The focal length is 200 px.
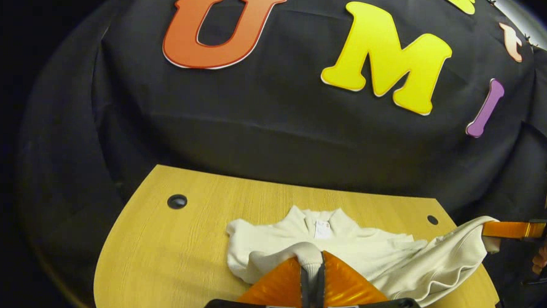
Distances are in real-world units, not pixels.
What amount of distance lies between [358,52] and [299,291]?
1.311 feet

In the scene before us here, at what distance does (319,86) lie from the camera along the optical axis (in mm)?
344

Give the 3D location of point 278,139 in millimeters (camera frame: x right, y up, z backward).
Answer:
(10, 34, -410)

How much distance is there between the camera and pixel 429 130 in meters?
0.376

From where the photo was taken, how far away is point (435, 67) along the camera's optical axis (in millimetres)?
285

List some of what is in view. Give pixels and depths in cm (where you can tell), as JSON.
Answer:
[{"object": "cream garment", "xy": [367, 248]}, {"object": "table", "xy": [170, 267], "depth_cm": 23.9}]

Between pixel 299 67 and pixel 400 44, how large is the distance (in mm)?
216

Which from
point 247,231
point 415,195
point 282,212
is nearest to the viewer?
point 247,231

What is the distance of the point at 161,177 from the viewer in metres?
0.431

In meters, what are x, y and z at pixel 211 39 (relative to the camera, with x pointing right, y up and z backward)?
(-0.136, 0.253, -0.310)

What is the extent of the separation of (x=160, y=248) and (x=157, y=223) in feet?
0.207

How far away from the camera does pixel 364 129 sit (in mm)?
387

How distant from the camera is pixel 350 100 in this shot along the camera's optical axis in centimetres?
35.5

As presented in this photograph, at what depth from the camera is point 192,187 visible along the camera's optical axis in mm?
420

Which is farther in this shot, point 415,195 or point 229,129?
point 415,195

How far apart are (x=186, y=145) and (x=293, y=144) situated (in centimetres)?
24.7

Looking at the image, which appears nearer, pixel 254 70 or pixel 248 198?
pixel 254 70

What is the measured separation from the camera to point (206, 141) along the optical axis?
42.1 centimetres
